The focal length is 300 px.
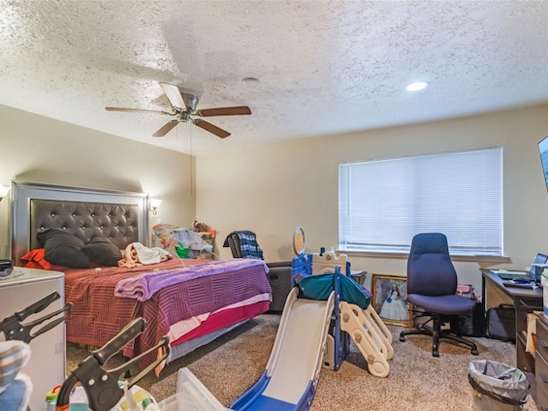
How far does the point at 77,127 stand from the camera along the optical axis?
11.7ft

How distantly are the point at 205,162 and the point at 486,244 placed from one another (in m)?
4.24

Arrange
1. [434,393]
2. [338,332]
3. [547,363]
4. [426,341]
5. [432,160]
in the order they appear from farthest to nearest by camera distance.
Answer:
1. [432,160]
2. [426,341]
3. [338,332]
4. [434,393]
5. [547,363]

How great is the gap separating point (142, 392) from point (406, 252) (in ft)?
11.5

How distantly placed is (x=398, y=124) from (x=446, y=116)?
0.52m

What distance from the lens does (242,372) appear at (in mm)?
2431

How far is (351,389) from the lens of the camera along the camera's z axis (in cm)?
220

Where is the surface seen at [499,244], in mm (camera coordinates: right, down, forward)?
(2477, 432, 3342)

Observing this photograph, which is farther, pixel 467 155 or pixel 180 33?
pixel 467 155

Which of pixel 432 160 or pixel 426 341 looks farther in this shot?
pixel 432 160

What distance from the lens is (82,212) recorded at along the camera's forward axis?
352 centimetres

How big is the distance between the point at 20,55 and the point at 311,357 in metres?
3.04

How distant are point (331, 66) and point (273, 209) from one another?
2.70 m

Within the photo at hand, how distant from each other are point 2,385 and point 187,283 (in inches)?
75.1

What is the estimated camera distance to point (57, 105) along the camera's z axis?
2.97 m

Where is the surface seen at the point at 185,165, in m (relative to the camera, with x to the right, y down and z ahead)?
(-1.53, -0.70, 5.16)

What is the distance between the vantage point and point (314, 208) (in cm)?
436

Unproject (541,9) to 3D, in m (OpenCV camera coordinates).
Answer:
(1.48, -1.08, 1.69)

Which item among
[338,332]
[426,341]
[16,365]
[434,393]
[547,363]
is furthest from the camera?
[426,341]

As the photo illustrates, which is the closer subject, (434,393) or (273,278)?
(434,393)

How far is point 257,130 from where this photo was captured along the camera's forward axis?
3.94 metres

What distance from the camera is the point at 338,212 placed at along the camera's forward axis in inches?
166

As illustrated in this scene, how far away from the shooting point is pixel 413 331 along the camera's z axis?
3.11 meters
